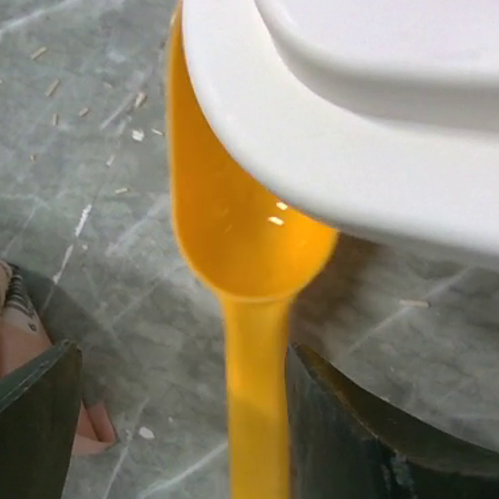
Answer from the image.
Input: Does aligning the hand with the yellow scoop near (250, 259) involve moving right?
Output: yes
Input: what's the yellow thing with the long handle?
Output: a scoop or spoon
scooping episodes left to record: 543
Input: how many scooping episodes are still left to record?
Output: There are 543 episodes left to record.
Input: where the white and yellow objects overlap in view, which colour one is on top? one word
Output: White
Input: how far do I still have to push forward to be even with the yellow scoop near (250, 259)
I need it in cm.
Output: 4.0 centimetres
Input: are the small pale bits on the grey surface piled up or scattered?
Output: They're scattered around.
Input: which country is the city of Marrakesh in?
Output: Morocco
